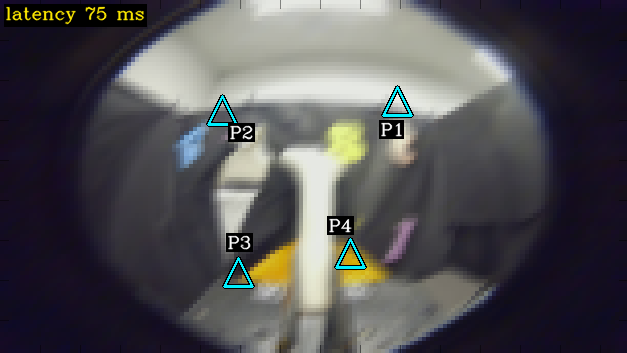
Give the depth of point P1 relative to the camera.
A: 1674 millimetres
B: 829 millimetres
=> B
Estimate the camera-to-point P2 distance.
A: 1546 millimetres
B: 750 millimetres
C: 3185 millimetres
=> B
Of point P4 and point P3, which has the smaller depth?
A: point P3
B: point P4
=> B
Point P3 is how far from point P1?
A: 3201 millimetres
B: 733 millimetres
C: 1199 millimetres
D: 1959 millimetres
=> C
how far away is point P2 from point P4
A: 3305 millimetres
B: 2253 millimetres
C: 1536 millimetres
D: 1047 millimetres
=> D
